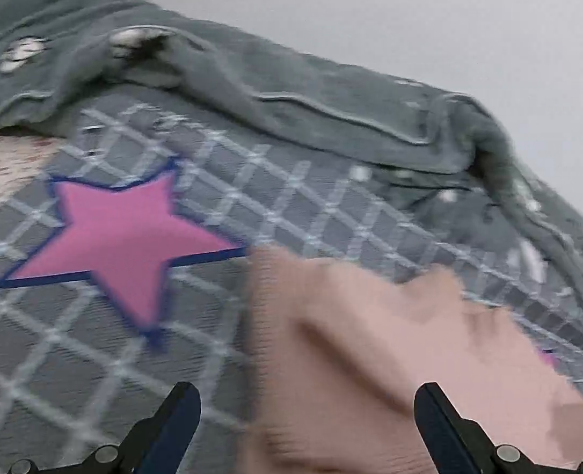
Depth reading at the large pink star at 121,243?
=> 20.5 centimetres
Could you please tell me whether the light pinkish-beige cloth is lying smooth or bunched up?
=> Bunched up and creased
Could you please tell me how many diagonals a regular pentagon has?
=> Five diagonals
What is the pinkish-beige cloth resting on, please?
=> It is resting on a dark grey fabric with a lighter grid pattern and a star design.
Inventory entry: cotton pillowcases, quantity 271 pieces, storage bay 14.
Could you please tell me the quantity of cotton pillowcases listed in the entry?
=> The entry lists 271 pieces of cotton pillowcases.
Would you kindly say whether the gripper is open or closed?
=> Open
